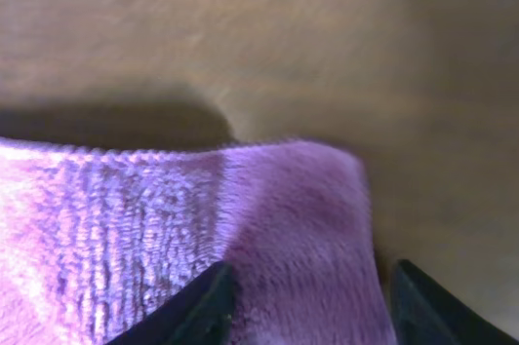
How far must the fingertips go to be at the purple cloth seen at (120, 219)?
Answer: 59mm.
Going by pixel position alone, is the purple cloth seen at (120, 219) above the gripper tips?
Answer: Yes.
